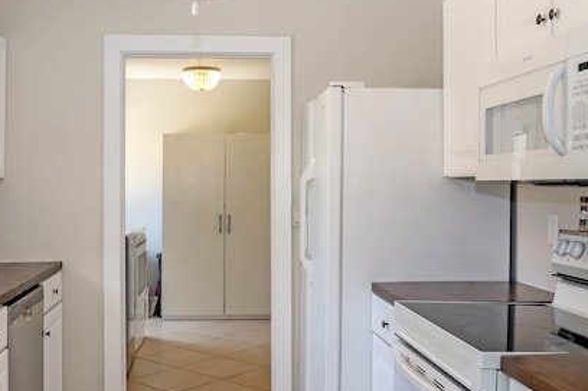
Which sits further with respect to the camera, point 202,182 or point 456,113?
point 202,182

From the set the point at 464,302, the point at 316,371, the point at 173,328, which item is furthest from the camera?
the point at 173,328

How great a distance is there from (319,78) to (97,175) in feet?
4.39

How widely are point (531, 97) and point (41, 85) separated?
244 cm

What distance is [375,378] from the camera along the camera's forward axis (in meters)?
2.54

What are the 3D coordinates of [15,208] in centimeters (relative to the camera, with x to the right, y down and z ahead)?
(-152, 7, 311)

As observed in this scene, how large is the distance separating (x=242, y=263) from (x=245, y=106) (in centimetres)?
172

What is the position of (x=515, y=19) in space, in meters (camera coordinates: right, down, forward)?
(0.75, -0.60, 2.10)

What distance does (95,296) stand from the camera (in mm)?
3172

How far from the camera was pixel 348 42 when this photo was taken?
11.0ft

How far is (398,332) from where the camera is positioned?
2232 mm

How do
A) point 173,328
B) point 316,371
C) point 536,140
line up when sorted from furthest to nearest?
point 173,328 > point 316,371 > point 536,140

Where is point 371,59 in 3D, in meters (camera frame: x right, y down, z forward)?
(0.43, -0.76, 3.37)

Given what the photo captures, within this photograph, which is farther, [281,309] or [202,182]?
[202,182]

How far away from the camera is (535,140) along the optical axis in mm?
1954

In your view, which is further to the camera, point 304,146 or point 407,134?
point 304,146

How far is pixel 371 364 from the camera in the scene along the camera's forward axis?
8.52 ft

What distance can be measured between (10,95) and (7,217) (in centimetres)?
66

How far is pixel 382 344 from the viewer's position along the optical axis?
2483mm

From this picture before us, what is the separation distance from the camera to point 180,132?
20.7 ft

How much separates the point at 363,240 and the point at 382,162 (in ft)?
1.13

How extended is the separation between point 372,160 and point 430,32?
1216 mm

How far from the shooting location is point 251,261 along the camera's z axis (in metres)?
5.77
